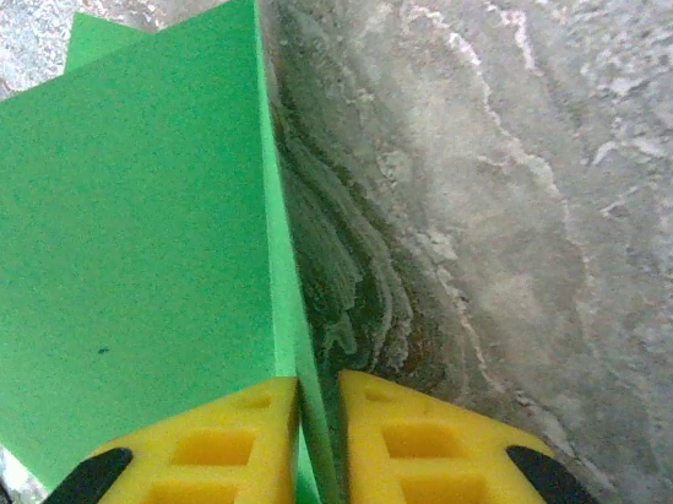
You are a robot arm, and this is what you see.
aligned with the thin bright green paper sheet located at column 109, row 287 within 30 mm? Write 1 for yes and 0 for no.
0
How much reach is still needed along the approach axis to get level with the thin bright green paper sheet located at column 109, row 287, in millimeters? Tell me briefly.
Approximately 26 mm.
